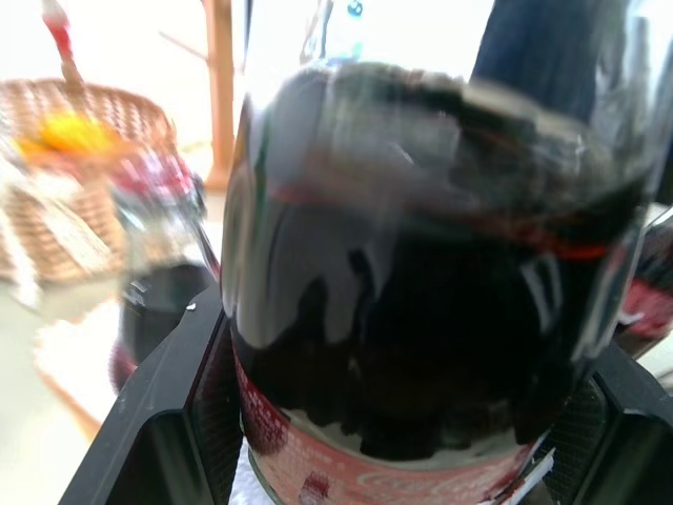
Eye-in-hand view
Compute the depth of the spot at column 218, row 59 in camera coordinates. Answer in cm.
46.1 cm
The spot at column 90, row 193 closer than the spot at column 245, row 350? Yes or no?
No
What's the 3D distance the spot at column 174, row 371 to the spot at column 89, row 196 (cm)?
31.3 cm
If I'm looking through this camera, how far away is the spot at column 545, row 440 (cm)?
6.8 cm
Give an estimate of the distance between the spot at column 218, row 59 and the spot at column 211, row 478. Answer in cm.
48.4 cm
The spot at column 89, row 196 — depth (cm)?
32.1 cm
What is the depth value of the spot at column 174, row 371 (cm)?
6.4 cm
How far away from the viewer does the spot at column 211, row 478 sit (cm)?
6.5 cm
